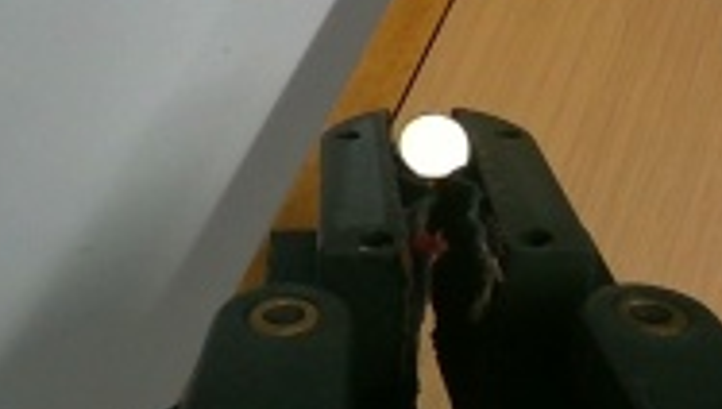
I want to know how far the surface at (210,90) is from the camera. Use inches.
Looks like 5.7 in.
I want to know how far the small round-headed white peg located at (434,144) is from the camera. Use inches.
Looks like 3.5 in.
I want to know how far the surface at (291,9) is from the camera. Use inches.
Looks like 6.1 in.
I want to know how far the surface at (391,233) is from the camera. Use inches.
Looks like 3.0 in.
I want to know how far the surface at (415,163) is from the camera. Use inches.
Looks like 3.5 in.
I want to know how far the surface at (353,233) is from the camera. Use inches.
Looks like 3.0 in.
